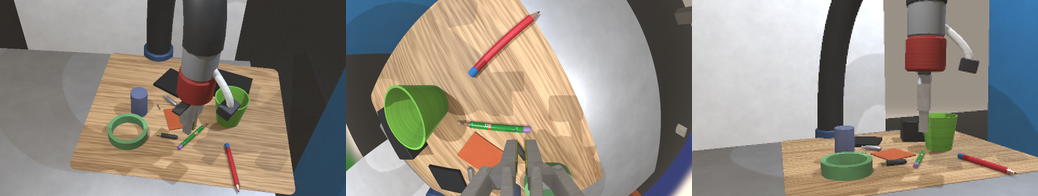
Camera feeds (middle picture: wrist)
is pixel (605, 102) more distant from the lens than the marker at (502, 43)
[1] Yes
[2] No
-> 1
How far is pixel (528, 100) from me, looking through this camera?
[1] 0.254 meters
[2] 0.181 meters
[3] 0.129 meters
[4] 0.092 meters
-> 2
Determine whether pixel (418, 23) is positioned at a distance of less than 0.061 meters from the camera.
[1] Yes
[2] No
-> 2
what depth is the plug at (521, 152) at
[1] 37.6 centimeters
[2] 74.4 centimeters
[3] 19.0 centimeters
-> 3
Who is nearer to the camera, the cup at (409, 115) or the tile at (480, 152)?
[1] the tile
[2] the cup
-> 2
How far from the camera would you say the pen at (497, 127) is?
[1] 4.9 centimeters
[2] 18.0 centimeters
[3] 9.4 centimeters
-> 2
